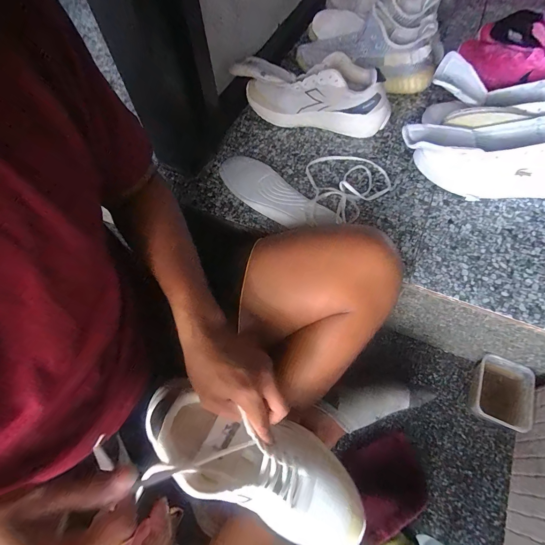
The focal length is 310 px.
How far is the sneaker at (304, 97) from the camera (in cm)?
63.0
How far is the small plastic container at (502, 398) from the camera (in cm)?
52.9
